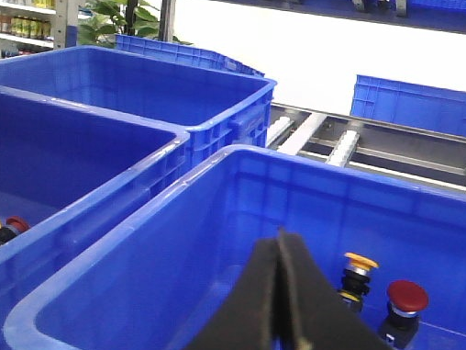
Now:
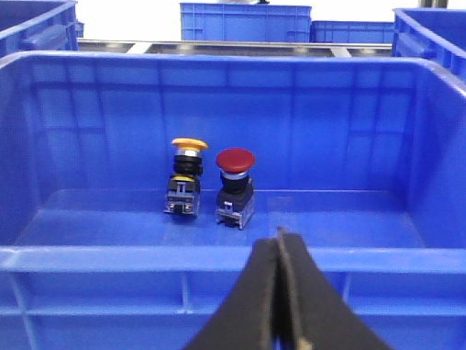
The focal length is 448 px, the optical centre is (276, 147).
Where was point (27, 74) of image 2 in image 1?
[236, 164]
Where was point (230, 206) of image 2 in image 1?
[392, 340]
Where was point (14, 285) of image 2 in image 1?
out of view
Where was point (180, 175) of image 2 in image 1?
[347, 291]
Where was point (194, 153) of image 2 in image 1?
[364, 272]
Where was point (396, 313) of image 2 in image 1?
out of view
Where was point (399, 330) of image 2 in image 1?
out of view
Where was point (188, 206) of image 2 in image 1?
hidden
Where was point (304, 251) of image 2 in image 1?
on the gripper
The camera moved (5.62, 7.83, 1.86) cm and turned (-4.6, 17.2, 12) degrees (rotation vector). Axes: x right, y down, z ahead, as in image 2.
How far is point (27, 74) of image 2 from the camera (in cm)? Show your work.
In image 1: (236, 164)
Lens distortion: small
Corrected for the turn = (236, 164) rotated by (4.6, -17.2, -12) degrees = (94, 151)
Shift in y = 151 - 74 = 77 px
Pixels from centre = 151 - 147 = 4 px
Depth = (focal length * move down - pixels from centre * move ahead) / shift = (448 * 7.83 - 4 * 1.86) / 77 = (3507.84 - 7.44) / 77 = 3500.4 / 77 = 45.5 cm
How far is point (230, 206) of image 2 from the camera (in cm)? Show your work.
In image 1: (392, 340)
Lens distortion: small
Corrected for the turn = (392, 340) rotated by (4.6, -17.2, -12) degrees = (286, 279)
Shift in y = 279 - 206 = 73 px
Pixels from centre = 279 - 147 = 132 px
Depth = (focal length * move down - pixels from centre * move ahead) / shift = (448 * 7.83 - 132 * 1.86) / 73 = (3507.84 - 245.52) / 73 = 3262.32 / 73 = 44.7 cm
